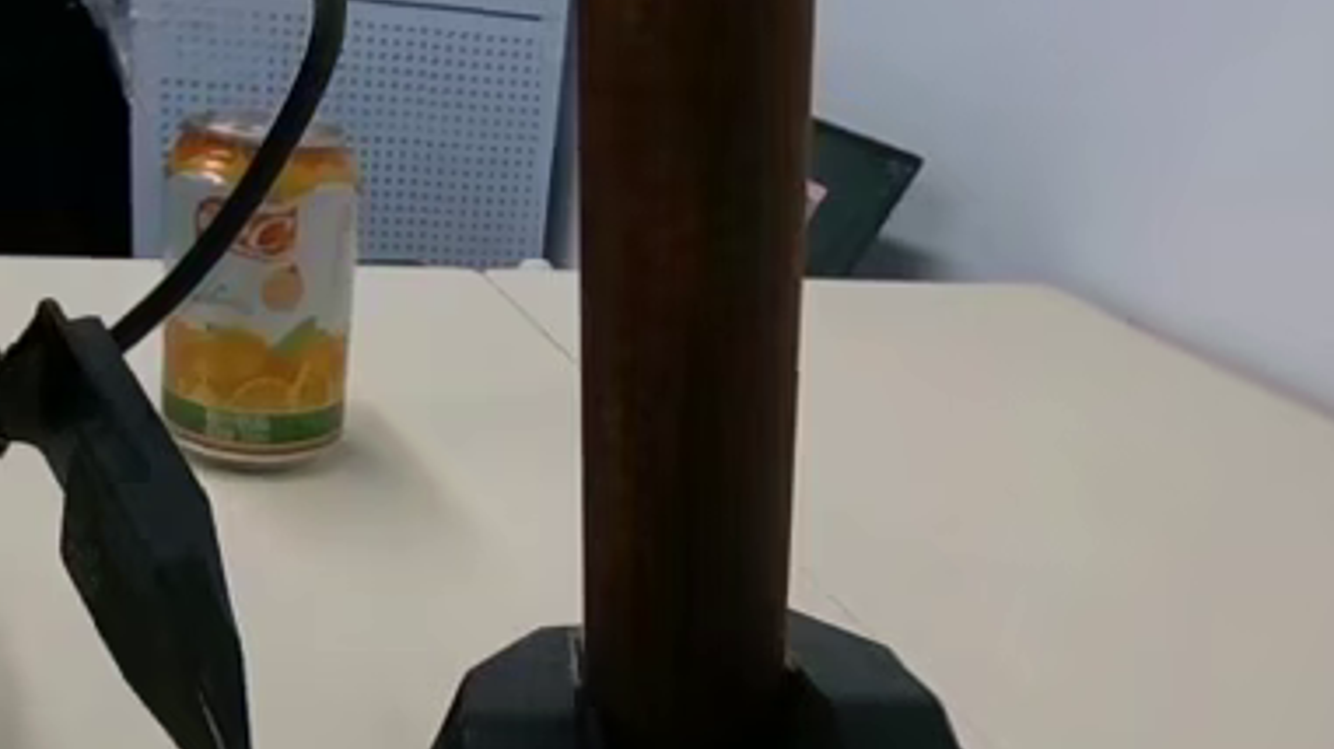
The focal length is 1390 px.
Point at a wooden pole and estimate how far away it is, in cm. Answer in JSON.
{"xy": [698, 225], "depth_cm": 7.1}
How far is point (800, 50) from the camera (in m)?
0.071
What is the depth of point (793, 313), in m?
0.075
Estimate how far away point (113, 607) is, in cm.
17.5
